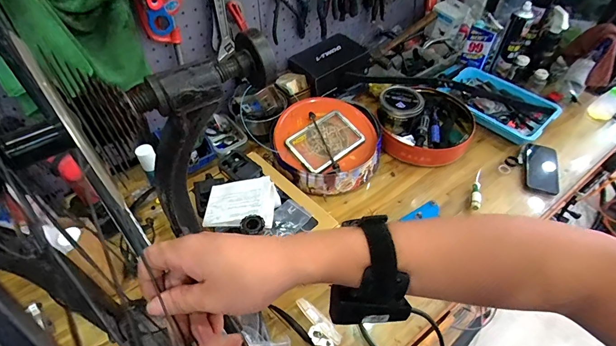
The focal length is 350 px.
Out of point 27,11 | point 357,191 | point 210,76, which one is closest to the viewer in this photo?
point 210,76

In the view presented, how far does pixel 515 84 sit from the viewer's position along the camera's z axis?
3.890 feet

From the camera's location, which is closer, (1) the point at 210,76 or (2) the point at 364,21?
(1) the point at 210,76

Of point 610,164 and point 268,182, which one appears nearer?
point 268,182

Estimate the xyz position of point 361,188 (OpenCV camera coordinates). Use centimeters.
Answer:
(14.2, 4.2, 91.7)

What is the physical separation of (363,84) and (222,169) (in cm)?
54.0

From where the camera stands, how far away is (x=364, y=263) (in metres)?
0.264

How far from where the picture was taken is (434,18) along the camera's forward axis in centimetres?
124.2

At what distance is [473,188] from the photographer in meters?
0.894

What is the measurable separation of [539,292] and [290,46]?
37.17 inches

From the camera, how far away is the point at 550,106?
1085 millimetres

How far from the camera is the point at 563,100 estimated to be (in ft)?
3.835

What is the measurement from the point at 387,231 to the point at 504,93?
1082 millimetres

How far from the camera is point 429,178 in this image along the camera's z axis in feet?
3.091

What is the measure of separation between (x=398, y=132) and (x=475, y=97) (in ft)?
1.035

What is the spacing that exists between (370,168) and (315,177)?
153mm

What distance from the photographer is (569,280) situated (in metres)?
0.252

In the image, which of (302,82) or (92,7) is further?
(302,82)

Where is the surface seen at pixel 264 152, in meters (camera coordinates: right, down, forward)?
(-0.122, -0.058, 0.980)

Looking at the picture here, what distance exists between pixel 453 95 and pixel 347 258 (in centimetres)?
98.0

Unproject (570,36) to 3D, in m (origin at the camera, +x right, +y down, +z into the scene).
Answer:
(0.825, -0.429, 1.080)

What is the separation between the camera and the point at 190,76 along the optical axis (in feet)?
1.025

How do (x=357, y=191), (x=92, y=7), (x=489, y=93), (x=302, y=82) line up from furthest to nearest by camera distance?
(x=489, y=93)
(x=302, y=82)
(x=357, y=191)
(x=92, y=7)
